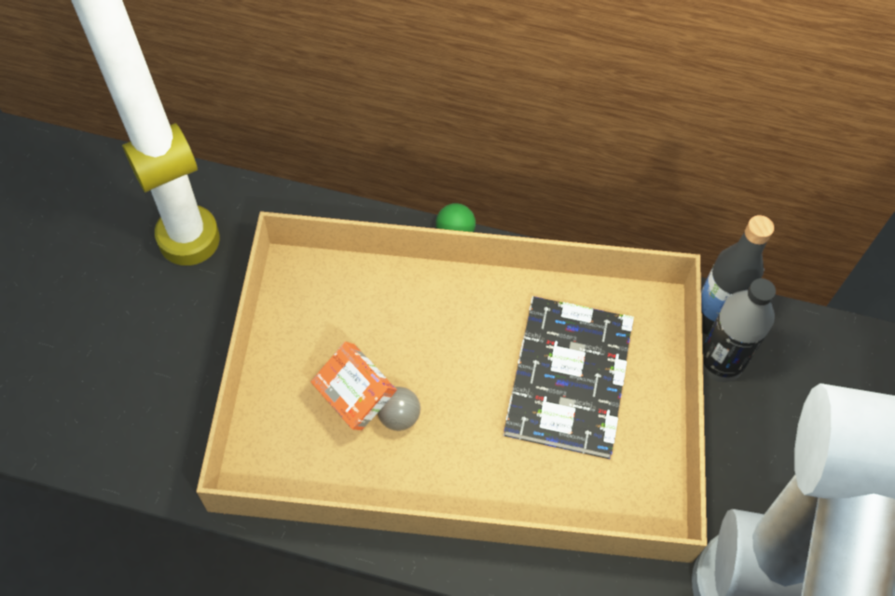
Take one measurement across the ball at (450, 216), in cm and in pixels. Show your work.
Physical span ≈ 5.3 cm
Opposite edges: (437, 215), (475, 219)
Apparent span = √((475 − 437)² + (219 − 215)²) = 38 px
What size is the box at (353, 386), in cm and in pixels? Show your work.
Physical span ≈ 9.1 cm
Opposite edges: (329, 360), (377, 412)
Apparent span = √((377 − 329)² + (412 − 360)²) = 71 px
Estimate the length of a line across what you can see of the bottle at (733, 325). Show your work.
Physical span ≈ 6.1 cm
Opposite edges: (718, 316), (760, 343)
Apparent span = √((760 − 718)² + (343 − 316)²) = 50 px
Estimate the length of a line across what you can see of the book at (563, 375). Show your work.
Physical span ≈ 13.9 cm
Opposite edges: (517, 366), (621, 388)
Apparent span = √((621 − 517)² + (388 − 366)²) = 106 px
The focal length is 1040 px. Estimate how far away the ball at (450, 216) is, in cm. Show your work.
Distance = focal length × physical span / apparent span = 1040 × 5.3 / 38 = 145.1 cm
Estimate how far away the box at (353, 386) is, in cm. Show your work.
Distance = focal length × physical span / apparent span = 1040 × 9.1 / 71 = 133.3 cm
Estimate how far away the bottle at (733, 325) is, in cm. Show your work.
Distance = focal length × physical span / apparent span = 1040 × 6.1 / 50 = 126.9 cm
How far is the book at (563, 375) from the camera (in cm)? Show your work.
Distance = focal length × physical span / apparent span = 1040 × 13.9 / 106 = 136.4 cm
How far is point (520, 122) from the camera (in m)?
1.850
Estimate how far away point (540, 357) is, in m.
1.384
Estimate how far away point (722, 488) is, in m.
1.322
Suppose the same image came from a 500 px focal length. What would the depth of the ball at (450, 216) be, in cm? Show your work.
Distance = focal length × physical span / apparent span = 500 × 5.3 / 38 = 69.7 cm
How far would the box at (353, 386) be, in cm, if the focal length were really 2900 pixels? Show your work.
Distance = focal length × physical span / apparent span = 2900 × 9.1 / 71 = 371.7 cm
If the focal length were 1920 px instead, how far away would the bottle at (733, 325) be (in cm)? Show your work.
Distance = focal length × physical span / apparent span = 1920 × 6.1 / 50 = 234.2 cm
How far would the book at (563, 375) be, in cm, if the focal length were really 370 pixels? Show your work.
Distance = focal length × physical span / apparent span = 370 × 13.9 / 106 = 48.5 cm
